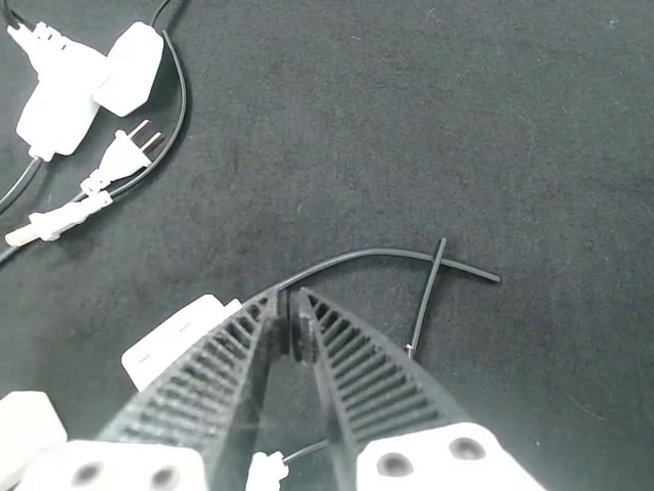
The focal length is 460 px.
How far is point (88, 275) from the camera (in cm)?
24.2
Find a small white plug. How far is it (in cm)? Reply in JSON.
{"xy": [124, 159], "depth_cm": 25.5}
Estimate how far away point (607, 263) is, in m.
0.214
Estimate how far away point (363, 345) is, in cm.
10.8
